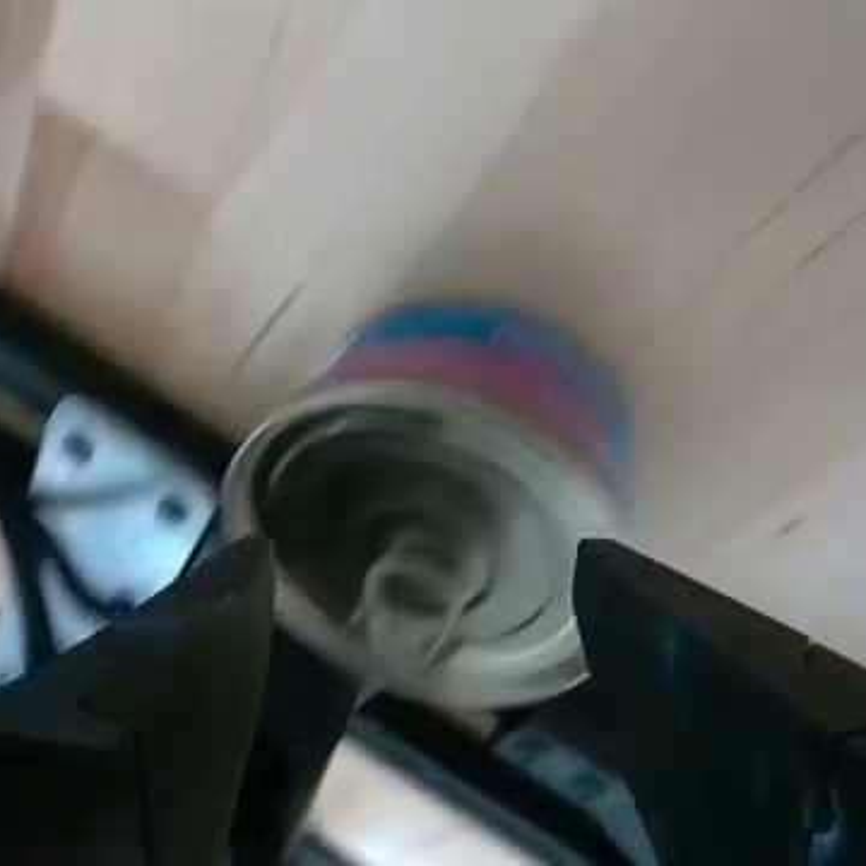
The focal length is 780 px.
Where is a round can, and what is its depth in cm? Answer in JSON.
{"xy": [414, 448], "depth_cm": 13.7}
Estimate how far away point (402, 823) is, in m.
0.316
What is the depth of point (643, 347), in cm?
15.7
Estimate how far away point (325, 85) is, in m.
0.149
